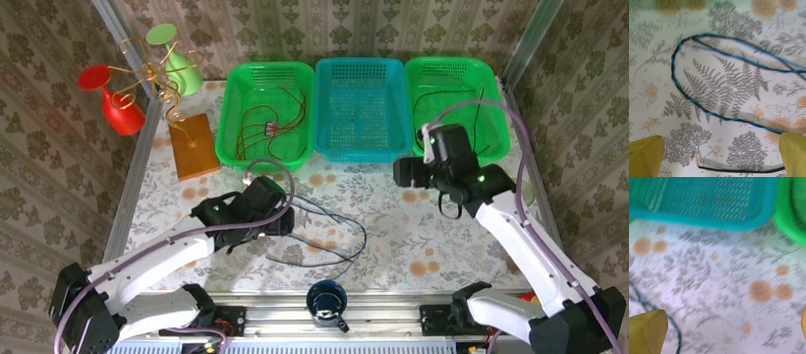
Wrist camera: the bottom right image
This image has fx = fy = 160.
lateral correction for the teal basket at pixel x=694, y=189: left
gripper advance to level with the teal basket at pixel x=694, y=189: 0.314 m
